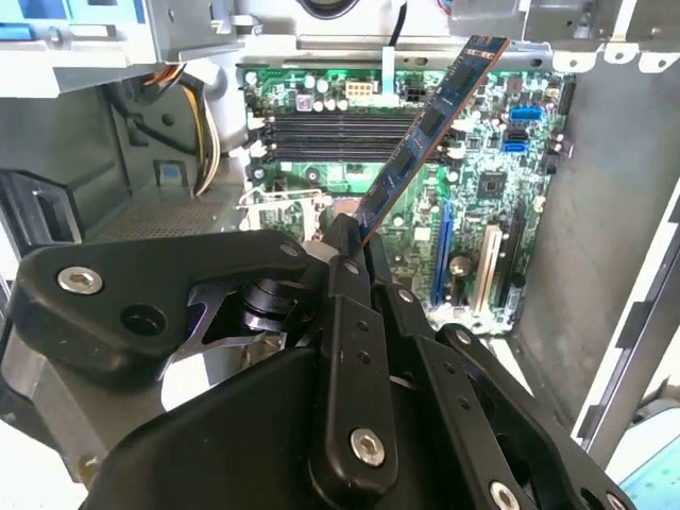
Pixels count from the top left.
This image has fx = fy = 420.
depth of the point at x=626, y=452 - 47.7 centimeters
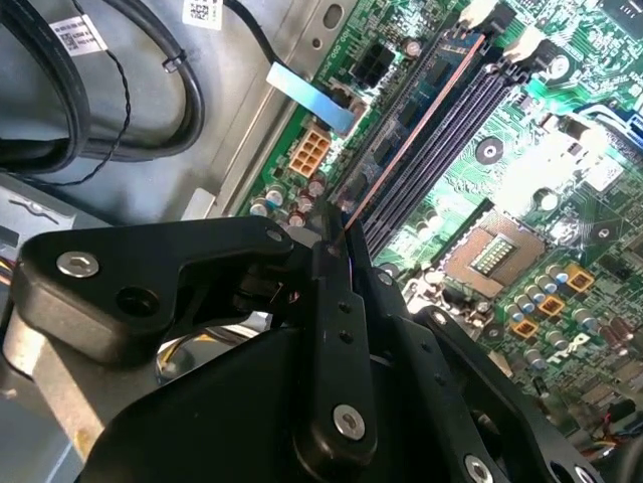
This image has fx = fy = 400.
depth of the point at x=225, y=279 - 10.1 centimeters
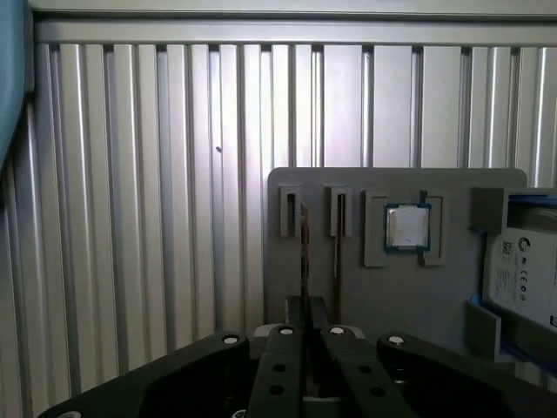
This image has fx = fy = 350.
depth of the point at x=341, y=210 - 24.4 centimeters
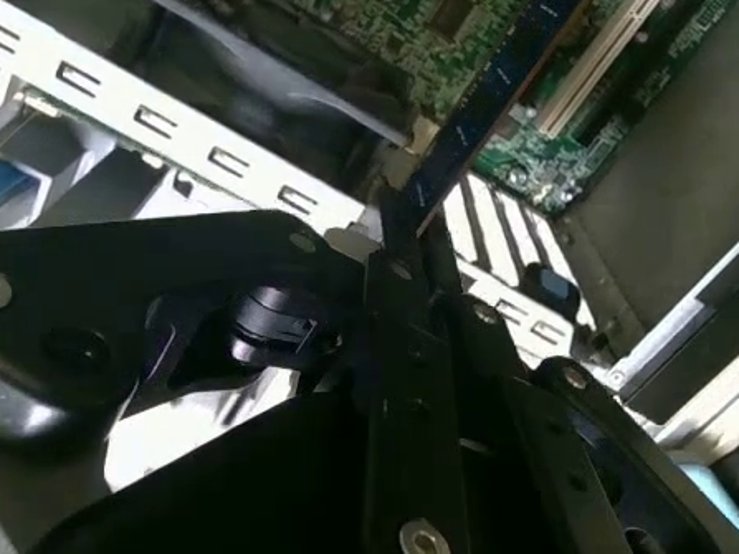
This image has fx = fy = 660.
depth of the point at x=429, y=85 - 32.8 centimeters
